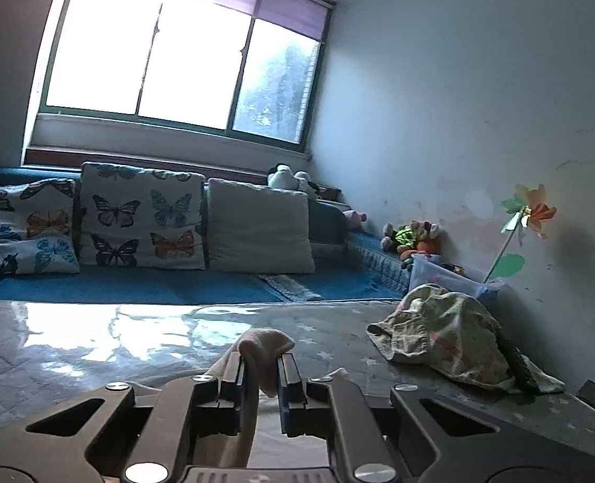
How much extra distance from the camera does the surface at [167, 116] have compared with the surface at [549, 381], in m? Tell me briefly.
About 2.08m further away.
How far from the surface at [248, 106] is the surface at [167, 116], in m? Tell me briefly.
Best guess: 0.66m.
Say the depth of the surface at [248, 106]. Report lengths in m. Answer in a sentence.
Its depth is about 2.98m.
